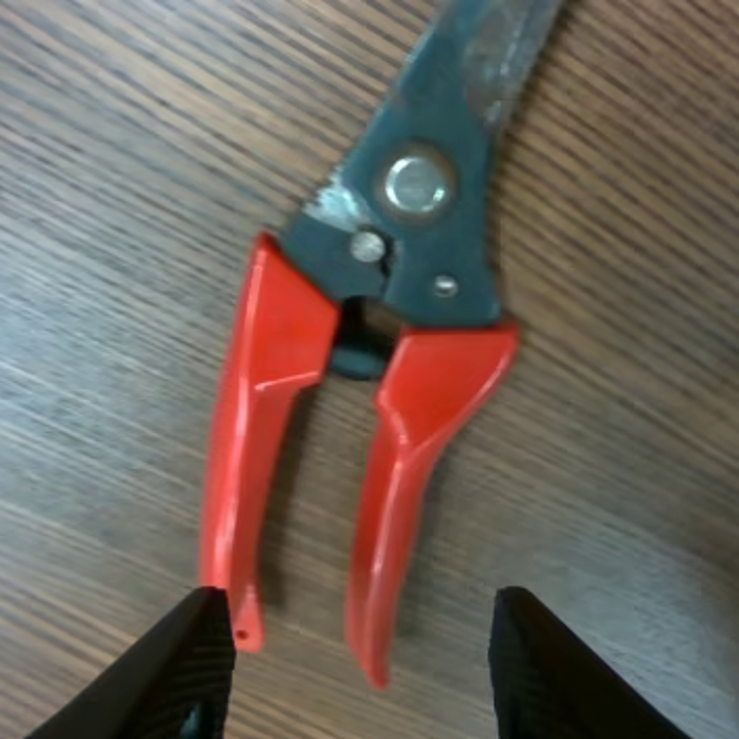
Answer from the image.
To touch the pliers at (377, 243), the robot must shift its gripper 0 inches right, 2 inches up and 2 inches forward.
